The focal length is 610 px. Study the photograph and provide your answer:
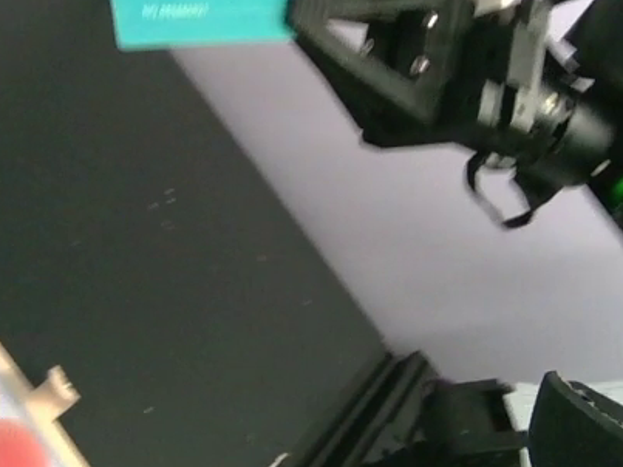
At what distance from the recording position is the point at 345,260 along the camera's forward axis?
858 mm

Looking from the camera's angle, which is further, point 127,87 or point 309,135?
point 309,135

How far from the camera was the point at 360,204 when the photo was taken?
33.02 inches

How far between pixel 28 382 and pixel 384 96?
271mm

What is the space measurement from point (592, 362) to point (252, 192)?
45.8 centimetres

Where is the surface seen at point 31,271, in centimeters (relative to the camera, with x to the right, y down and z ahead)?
(-19.7, 2.7, 41.1)

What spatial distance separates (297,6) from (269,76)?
627 mm

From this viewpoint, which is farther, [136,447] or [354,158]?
[354,158]

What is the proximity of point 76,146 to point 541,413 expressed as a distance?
51.3 cm

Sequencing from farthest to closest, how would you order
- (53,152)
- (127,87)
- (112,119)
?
(127,87), (112,119), (53,152)

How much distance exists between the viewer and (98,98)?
1.995ft

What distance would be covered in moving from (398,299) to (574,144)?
0.535 metres

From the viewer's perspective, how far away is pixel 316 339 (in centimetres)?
65.2

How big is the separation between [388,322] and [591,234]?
27.5 centimetres

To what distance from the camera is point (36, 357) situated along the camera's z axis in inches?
14.70

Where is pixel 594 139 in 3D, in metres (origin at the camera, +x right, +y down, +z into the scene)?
(0.147, -0.049, 0.329)

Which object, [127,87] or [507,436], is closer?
[507,436]

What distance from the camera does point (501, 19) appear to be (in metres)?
0.269

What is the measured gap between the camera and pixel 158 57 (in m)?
0.777

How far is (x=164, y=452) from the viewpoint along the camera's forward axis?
41.1 cm

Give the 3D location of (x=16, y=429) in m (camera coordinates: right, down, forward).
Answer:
(-0.165, 0.110, 0.329)

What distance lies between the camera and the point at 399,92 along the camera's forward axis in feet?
0.866

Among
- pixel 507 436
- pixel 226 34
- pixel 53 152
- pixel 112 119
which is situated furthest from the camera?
pixel 112 119
